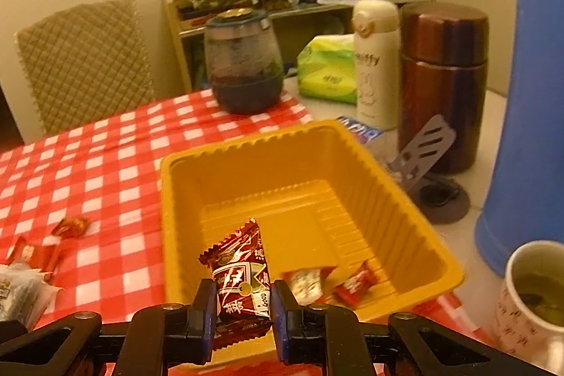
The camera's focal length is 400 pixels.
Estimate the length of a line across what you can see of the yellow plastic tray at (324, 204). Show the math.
Real size: about 22.6 cm
Opposite edges: (162, 226), (424, 218)
Apparent size = sqrt((424 - 162)^2 + (226 - 218)^2) = 262 px
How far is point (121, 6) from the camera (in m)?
1.13
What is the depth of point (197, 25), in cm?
108.3
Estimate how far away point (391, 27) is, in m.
0.46
